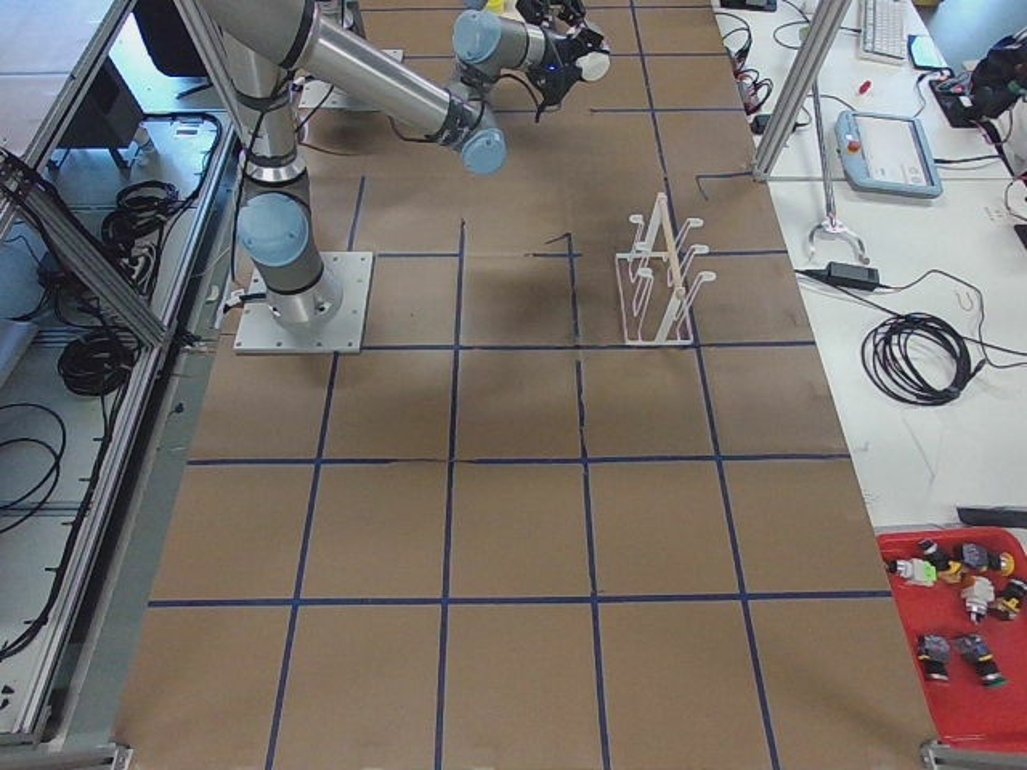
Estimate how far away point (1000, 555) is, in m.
1.013
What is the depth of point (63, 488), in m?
1.714
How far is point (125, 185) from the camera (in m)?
2.316
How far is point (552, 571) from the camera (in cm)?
96.4
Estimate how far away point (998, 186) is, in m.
1.489
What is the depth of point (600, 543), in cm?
98.8
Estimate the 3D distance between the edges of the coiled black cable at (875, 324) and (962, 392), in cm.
20.7
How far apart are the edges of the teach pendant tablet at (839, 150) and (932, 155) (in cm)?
23.5
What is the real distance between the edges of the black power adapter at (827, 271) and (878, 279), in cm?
11.4
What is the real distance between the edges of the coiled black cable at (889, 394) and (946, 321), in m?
0.224
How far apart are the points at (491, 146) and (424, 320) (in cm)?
39.6
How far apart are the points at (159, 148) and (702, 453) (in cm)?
250.8
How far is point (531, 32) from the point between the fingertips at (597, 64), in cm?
21.7
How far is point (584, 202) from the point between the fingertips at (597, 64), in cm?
29.8
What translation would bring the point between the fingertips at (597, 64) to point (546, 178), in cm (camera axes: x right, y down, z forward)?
-8.7, 14.0, 25.2
